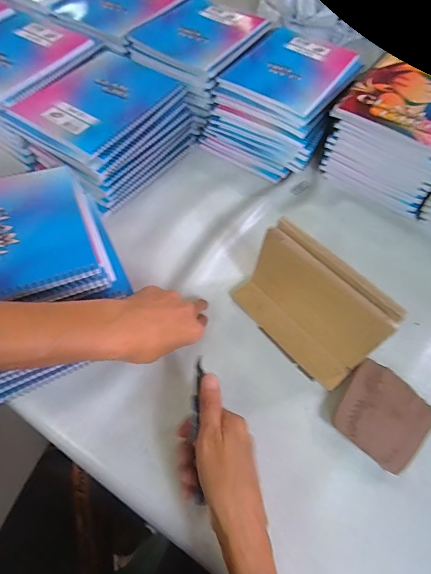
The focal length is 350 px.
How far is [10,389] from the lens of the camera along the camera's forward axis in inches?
14.09

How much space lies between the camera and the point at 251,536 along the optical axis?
0.828ft

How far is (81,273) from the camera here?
0.310 m

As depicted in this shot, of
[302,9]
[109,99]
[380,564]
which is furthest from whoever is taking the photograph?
[302,9]

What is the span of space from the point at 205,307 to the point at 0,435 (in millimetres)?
1119

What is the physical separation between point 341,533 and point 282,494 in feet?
0.196

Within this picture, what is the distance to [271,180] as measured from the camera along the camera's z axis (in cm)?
56.4

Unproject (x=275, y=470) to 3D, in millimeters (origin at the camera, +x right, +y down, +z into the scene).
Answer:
(61, 188, 368)

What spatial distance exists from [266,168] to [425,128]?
0.219 m

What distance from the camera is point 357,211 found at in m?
0.550

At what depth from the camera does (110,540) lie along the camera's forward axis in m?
0.488

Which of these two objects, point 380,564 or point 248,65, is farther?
point 248,65

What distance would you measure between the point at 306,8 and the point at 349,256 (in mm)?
614

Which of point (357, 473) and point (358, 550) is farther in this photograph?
point (357, 473)

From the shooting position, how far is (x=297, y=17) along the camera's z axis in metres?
0.772

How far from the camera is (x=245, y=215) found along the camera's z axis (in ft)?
1.726

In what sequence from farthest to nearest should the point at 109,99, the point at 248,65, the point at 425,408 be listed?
1. the point at 248,65
2. the point at 109,99
3. the point at 425,408

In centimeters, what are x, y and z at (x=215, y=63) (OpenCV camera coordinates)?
(0.1, -34.0, 53.0)

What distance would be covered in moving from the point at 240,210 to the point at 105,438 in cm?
35.2

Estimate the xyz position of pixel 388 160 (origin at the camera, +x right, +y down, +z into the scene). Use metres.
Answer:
(0.246, -0.180, 0.505)

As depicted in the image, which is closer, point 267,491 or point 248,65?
point 267,491

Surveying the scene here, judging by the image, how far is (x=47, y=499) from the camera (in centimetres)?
48.7

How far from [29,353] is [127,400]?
0.522 ft
